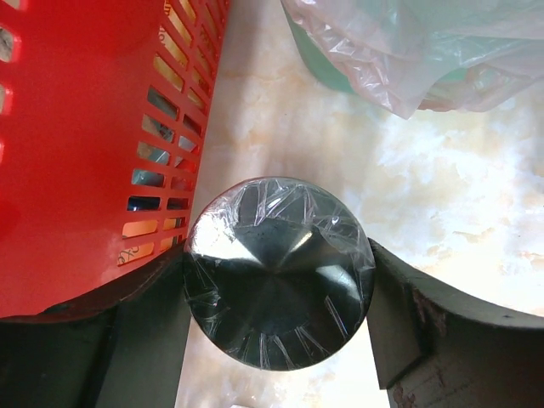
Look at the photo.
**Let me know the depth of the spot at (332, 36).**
Around 10.8cm

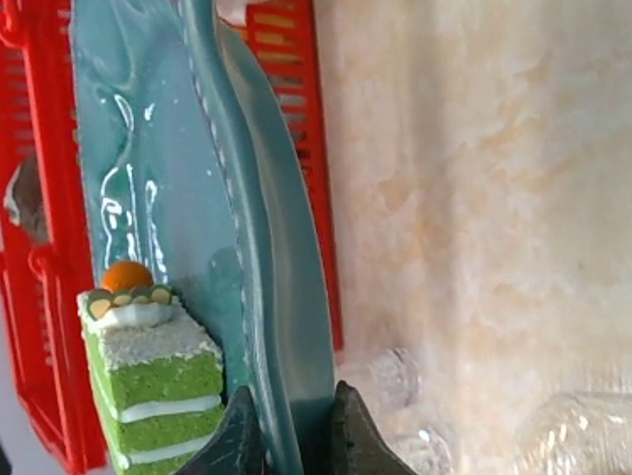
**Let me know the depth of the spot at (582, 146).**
Around 35.4cm

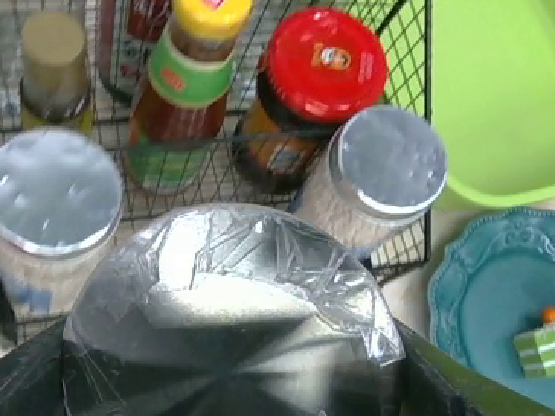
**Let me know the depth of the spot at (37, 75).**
Around 26.9cm

